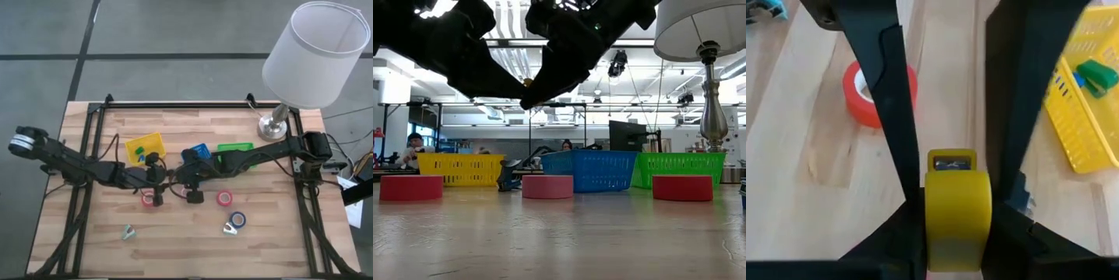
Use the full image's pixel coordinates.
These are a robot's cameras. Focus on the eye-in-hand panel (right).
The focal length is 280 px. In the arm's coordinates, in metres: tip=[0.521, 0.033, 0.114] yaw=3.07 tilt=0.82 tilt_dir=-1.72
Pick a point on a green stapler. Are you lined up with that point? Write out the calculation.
Green stapler: at (1097, 76)
Spot straight below the gripper: (956, 202)
Error right in the image ≈ 0.168 m
Error up in the image ≈ 0.167 m
Image right, in the arm's axes = (cos(yaw), sin(yaw)) = (cos(3.07), sin(3.07)) = (-0.997, 0.072)
Image up, in the arm's axes = (-sin(yaw), cos(yaw)) = (-0.072, -0.997)
Move = error right * image right + error up * image up = 0.168 * (-0.997, 0.072) + 0.167 * (-0.072, -0.997) = (-0.180, -0.154) m
Target = tip + move = (0.521, 0.033) + (-0.180, -0.154) = (0.341, -0.121) m
Distance to move = sqrt((-0.180)^2 + (-0.154)^2) = 0.237 m
Lined up (within 0.02 m)? 0.237 >= 0.02, so no
